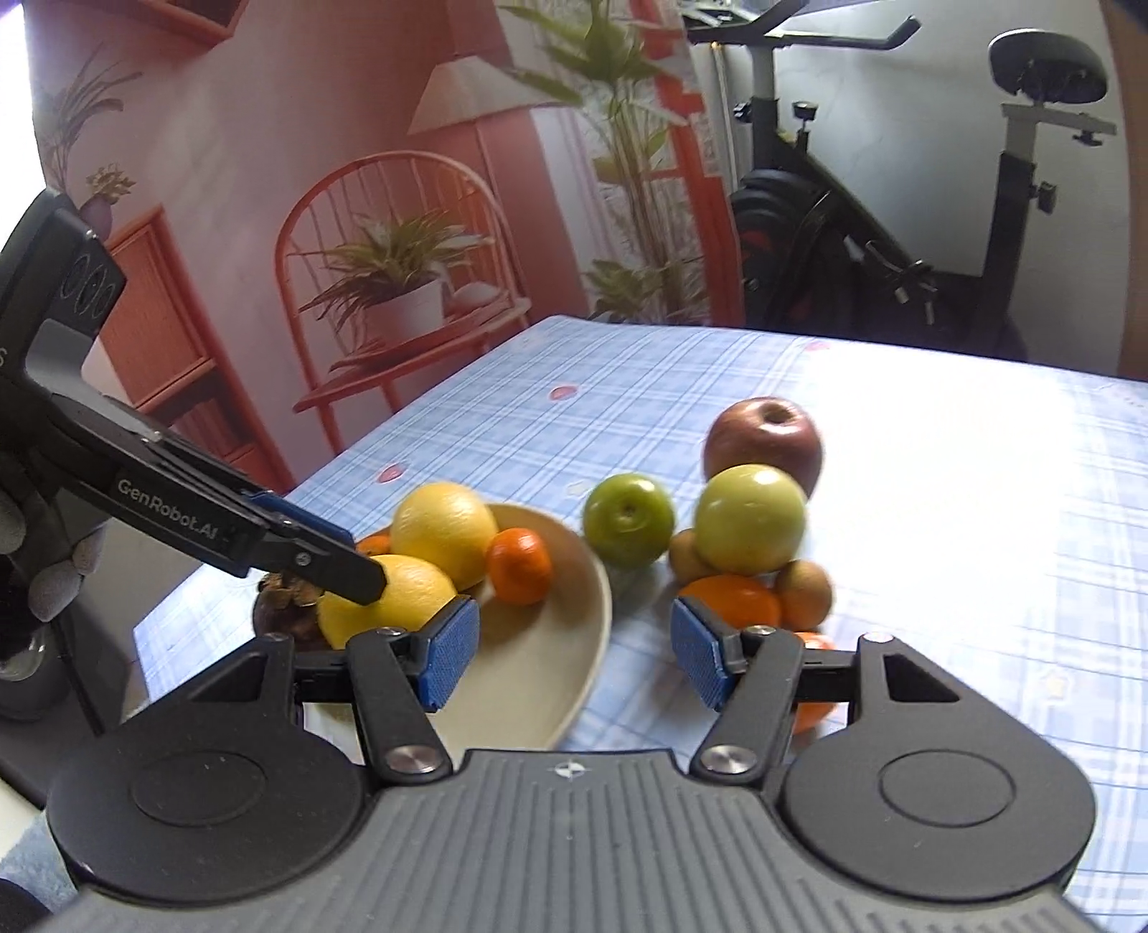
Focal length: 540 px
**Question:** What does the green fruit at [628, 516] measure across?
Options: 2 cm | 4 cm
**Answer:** 4 cm

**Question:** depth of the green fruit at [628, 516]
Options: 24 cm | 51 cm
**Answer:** 24 cm

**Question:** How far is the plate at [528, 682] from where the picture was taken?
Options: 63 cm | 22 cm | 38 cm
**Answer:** 22 cm

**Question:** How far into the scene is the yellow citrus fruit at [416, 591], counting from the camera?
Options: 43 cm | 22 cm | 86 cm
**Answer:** 22 cm

